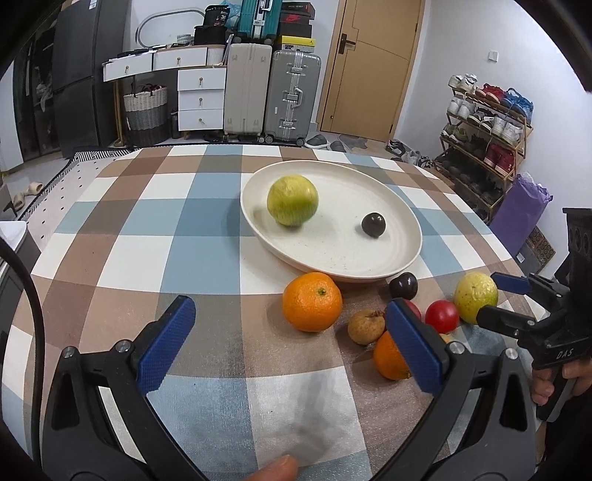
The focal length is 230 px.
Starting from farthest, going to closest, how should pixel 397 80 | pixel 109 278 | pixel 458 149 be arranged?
1. pixel 397 80
2. pixel 458 149
3. pixel 109 278

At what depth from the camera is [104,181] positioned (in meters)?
0.252

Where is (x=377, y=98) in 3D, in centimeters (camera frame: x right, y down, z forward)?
(90.5, -136.4, 193.0)

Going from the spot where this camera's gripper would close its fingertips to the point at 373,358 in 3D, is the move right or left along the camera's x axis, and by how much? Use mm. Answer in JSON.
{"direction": "right", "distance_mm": 57}

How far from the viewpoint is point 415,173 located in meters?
0.434

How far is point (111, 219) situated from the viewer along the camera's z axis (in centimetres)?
20.0

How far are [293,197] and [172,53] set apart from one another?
1637mm

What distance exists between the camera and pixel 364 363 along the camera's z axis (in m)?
0.135

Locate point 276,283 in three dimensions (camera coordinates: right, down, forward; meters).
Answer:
(-0.010, 0.042, 0.180)

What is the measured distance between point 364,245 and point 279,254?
0.100 m

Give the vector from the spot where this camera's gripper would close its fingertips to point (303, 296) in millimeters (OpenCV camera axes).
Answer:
(9, 5, 7)

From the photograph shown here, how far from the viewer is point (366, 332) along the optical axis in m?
0.133

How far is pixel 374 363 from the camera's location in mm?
135

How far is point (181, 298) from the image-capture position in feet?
0.327

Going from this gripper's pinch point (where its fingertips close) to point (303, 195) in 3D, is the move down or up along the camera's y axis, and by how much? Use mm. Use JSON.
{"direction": "up", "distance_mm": 67}

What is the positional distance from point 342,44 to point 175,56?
1445 mm

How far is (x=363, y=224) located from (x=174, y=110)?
5.904 feet

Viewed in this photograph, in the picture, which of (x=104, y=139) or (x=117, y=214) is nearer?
(x=117, y=214)

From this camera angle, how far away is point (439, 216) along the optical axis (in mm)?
311

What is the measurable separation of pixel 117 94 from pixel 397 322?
2076 mm

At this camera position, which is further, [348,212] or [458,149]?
[458,149]

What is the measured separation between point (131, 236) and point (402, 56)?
261.6 cm

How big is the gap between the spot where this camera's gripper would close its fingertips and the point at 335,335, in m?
0.056

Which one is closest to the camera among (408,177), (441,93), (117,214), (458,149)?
(117,214)

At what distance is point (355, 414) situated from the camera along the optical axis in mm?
106

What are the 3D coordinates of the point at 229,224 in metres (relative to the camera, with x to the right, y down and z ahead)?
(-0.061, -0.007, 0.225)

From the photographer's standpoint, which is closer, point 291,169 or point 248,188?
point 248,188
